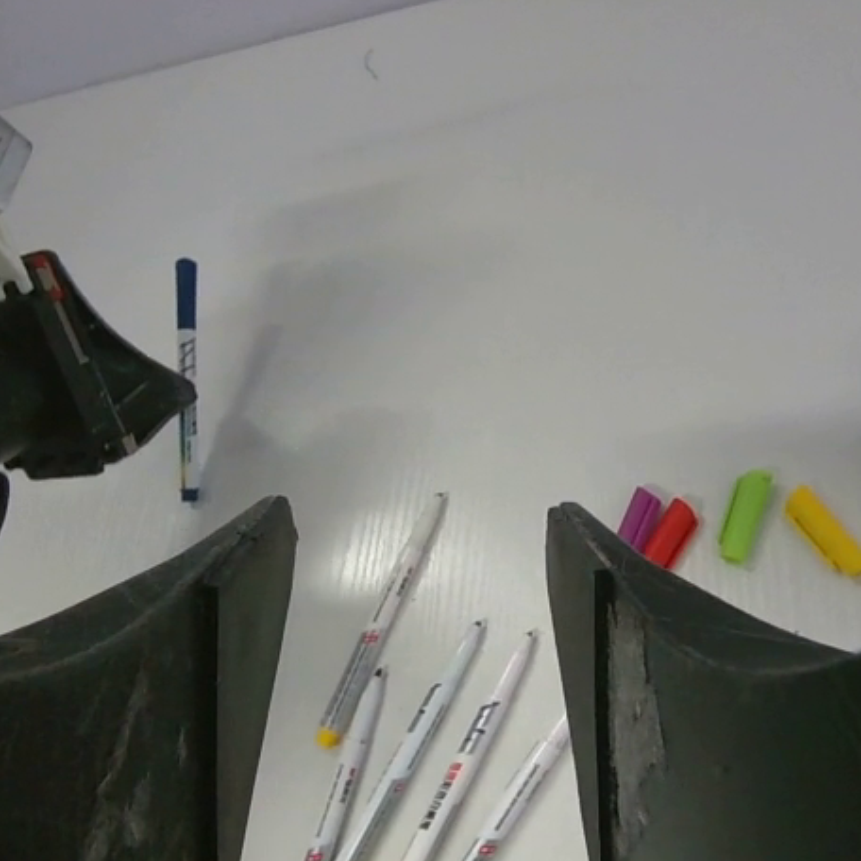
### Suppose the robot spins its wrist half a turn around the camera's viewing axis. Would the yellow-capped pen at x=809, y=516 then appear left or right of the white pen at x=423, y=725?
left

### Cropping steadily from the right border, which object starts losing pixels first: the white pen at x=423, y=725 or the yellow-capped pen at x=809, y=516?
the yellow-capped pen

